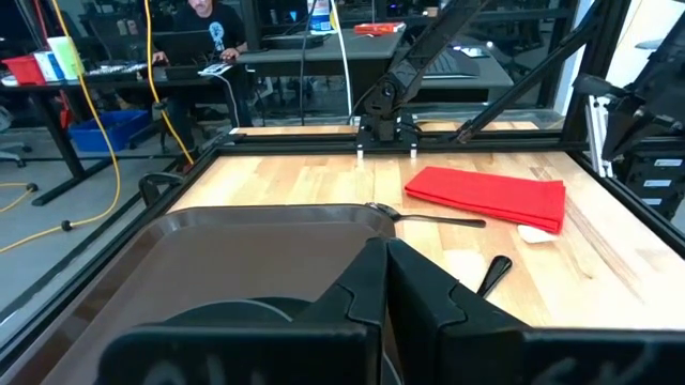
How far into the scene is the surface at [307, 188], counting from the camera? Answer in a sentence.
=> The scene depth at the surface at [307, 188] is 0.62 m.
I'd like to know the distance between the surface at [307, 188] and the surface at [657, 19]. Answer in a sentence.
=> distance from the surface at [307, 188] to the surface at [657, 19] is roughly 3.05 m
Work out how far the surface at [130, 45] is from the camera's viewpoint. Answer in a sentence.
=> The depth of the surface at [130, 45] is 3.01 m.
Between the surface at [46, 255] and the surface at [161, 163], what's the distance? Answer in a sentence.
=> A straight line from the surface at [46, 255] to the surface at [161, 163] would be 1.16 m long.
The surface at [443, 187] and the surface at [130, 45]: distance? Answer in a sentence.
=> The straight-line distance between the surface at [443, 187] and the surface at [130, 45] is 3.45 m.
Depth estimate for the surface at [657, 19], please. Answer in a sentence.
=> The surface at [657, 19] lies at roughly 2.36 m from the camera.
